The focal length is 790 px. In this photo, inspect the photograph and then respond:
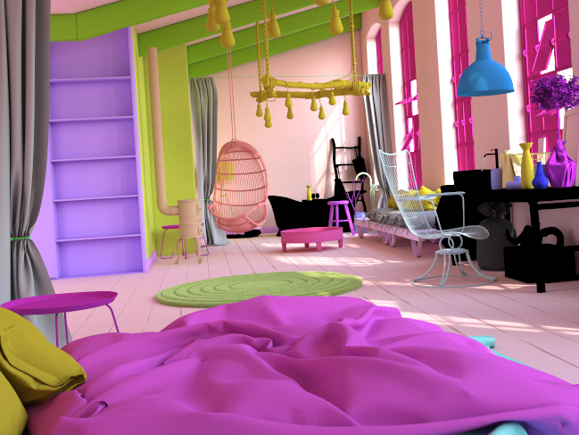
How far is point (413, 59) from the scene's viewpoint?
40.9 ft

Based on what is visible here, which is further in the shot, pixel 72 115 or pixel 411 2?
pixel 411 2

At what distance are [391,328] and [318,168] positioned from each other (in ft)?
39.8

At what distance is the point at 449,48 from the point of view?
1053cm

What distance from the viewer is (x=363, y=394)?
91.9 inches

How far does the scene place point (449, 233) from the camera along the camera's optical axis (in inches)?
286

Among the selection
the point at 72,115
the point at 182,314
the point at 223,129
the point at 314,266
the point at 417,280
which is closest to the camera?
the point at 182,314

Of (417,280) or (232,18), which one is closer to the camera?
(417,280)

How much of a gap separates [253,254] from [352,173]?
483 cm

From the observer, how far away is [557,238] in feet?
22.9

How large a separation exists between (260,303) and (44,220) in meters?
6.49

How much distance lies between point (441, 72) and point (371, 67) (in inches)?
175

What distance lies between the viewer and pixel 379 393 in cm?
234

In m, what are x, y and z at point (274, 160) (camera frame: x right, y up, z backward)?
(-0.29, 1.10, -15.18)

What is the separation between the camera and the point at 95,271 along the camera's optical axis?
9.77 m

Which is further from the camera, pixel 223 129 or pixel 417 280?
pixel 223 129

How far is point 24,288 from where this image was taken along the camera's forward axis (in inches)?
193

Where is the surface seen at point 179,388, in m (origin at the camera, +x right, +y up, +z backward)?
(-0.36, -0.55, -2.63)

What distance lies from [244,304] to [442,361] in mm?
1178

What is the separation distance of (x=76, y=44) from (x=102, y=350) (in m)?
7.33

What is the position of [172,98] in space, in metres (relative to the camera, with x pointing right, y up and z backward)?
(-1.72, 1.75, -11.71)

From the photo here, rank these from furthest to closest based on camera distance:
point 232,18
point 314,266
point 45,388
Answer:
1. point 232,18
2. point 314,266
3. point 45,388

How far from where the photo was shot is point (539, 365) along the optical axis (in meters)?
3.97
